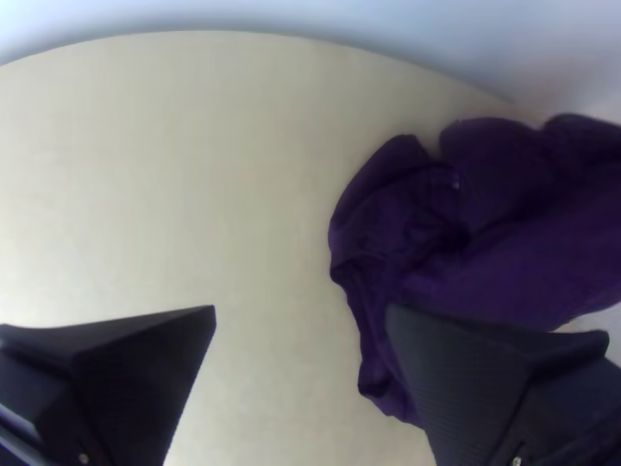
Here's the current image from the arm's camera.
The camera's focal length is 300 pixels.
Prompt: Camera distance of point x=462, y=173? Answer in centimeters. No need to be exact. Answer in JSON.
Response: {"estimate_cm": 29}

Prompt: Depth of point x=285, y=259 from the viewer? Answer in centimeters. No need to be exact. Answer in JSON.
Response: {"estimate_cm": 25}

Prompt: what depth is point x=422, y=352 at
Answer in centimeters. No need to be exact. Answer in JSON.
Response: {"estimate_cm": 8}

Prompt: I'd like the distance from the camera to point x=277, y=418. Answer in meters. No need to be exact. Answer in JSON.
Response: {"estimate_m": 0.22}

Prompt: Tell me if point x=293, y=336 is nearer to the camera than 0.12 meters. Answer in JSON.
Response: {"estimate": false}

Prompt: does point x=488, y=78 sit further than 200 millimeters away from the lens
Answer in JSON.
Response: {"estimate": true}

